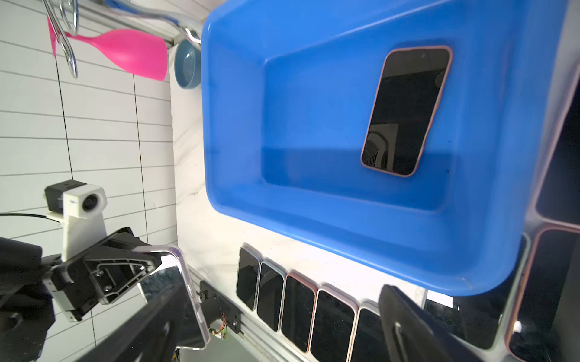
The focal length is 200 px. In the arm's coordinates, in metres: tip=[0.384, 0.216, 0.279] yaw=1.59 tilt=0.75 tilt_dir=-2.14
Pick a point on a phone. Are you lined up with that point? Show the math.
Phone: at (335, 309)
Spot straight below the gripper: (388, 211)
Offset right in the picture ≈ -0.085 m
Offset up in the picture ≈ -0.186 m
Picture right, in the arm's axes = (cos(yaw), sin(yaw)) = (cos(1.59), sin(1.59)) = (-0.019, 1.000)
Picture up, in the arm's axes = (-sin(yaw), cos(yaw)) = (-1.000, -0.019)
Move = offset right × picture right + offset up × picture up = -0.085 × (-0.019, 1.000) + (-0.186) × (-1.000, -0.019) = (0.188, -0.081) m
New position = tip + move = (0.384, 0.216) + (0.188, -0.081) = (0.572, 0.135) m
Distance to move = √(0.188² + (-0.081)²) = 0.205 m
Lined up (within 0.02 m)? 0.205 ≥ 0.02, so no
